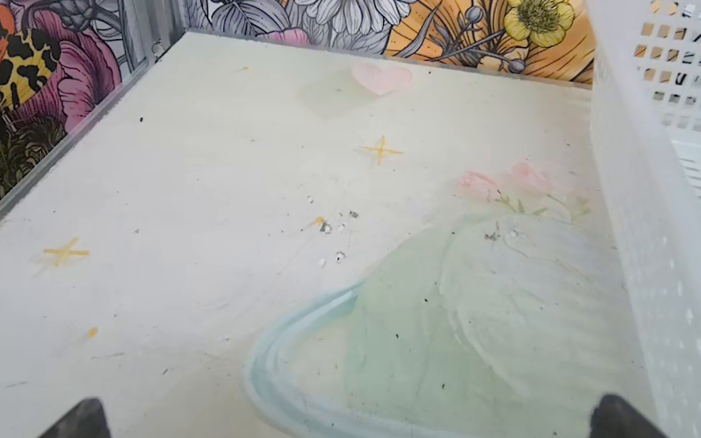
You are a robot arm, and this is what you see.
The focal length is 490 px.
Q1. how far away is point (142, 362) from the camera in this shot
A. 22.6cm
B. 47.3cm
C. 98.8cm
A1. A

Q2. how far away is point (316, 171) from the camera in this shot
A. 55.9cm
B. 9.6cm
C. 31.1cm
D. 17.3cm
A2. C

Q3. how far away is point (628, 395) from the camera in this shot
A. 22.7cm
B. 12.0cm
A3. A

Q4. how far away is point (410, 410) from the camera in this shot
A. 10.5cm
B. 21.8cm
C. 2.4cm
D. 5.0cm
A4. B

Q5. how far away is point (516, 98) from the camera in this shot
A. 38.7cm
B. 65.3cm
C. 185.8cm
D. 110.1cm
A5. A

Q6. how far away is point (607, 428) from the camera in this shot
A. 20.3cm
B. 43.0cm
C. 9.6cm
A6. C

